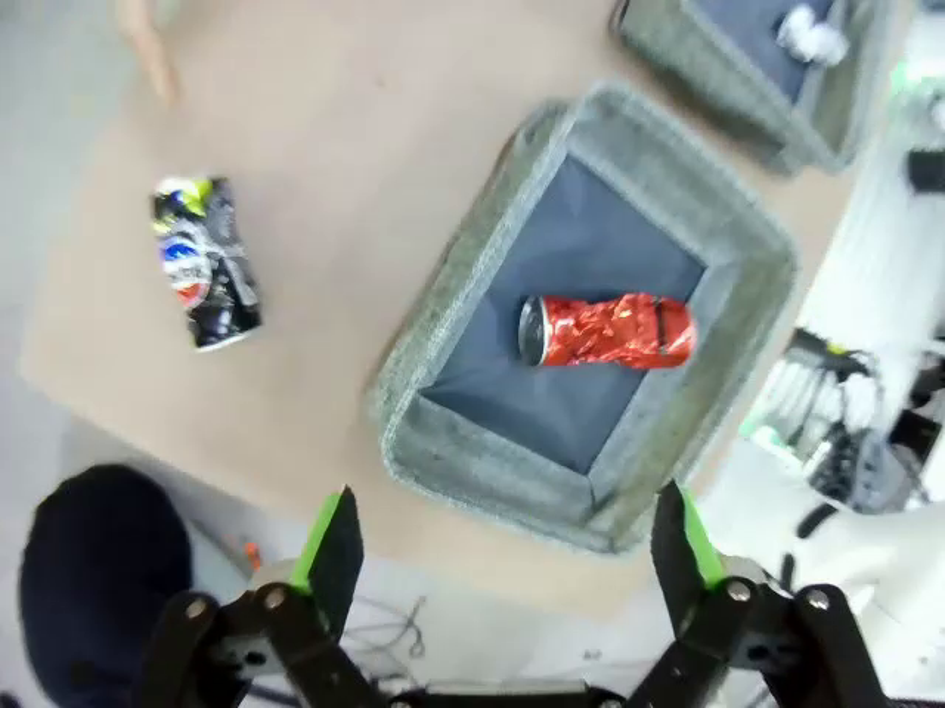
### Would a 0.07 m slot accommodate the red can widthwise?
yes

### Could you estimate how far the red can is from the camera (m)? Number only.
0.366

